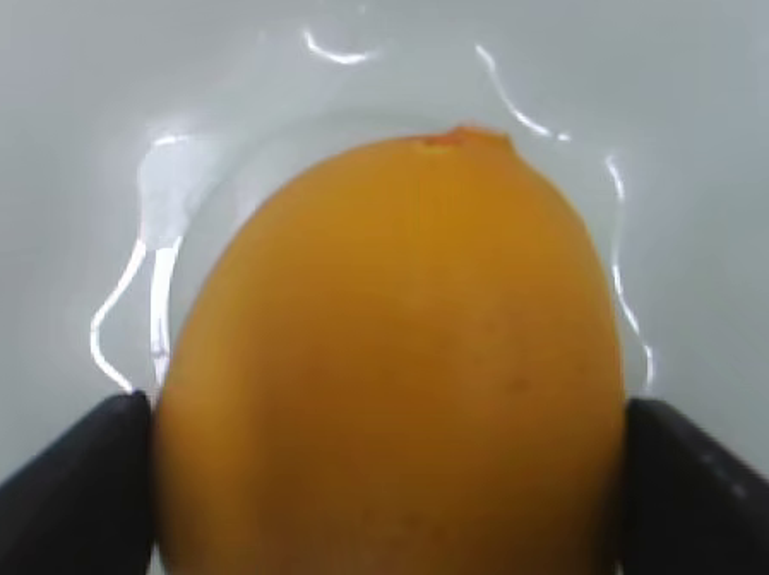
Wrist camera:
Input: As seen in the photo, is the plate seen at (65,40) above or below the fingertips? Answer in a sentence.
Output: The plate seen at (65,40) appears above the fingertips in the photo.
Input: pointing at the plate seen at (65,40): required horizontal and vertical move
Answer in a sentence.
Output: Jog 58 mm left and 53 mm up.
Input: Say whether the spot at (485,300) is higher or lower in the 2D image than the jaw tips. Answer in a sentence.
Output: The spot at (485,300) is higher in the 2D image.
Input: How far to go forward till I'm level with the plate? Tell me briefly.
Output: About 59 mm along the axis.
